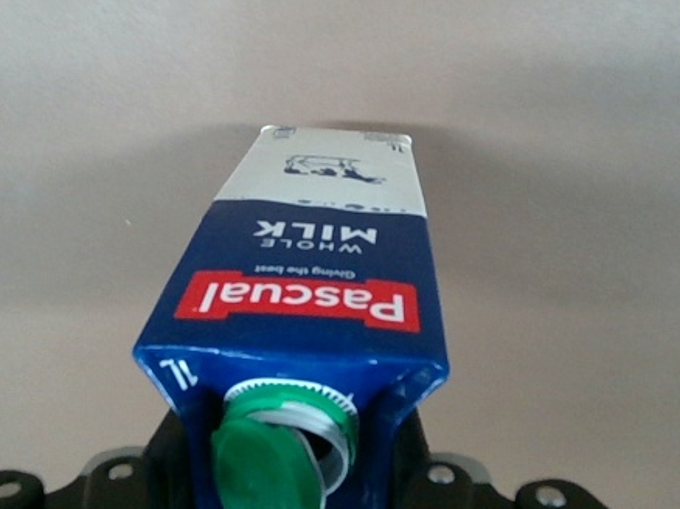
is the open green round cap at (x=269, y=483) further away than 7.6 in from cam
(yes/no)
No.

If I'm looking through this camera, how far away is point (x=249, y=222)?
7.0 in.

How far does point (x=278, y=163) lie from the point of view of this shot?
9.1 in.

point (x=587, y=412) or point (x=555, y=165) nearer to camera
Point (x=555, y=165).

